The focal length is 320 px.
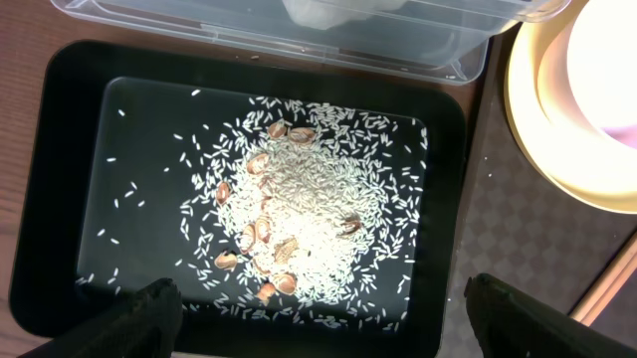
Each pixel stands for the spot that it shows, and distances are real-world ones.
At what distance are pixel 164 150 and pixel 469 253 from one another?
0.243m

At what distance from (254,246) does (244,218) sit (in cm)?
2.2

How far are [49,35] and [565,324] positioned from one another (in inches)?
13.39

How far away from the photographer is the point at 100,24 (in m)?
0.243

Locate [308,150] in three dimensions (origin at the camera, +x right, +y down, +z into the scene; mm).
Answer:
(-10, -22, 243)

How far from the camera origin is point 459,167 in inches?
8.76

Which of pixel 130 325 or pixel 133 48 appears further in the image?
pixel 133 48

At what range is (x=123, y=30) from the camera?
24.2cm

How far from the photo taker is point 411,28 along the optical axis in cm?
19.2

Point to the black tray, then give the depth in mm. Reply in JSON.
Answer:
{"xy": [60, 199], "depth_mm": 217}

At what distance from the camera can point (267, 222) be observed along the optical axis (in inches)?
9.40

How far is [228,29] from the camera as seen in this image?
24.1 centimetres

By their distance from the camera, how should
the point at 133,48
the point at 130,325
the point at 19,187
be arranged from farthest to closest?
the point at 19,187 > the point at 133,48 > the point at 130,325

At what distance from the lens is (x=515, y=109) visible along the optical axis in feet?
0.809

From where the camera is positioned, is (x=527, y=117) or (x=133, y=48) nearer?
(x=133, y=48)

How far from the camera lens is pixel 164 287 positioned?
0.291ft

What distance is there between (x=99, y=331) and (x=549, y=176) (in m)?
0.281

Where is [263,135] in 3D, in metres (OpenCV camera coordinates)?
(-0.043, -0.033, 0.242)
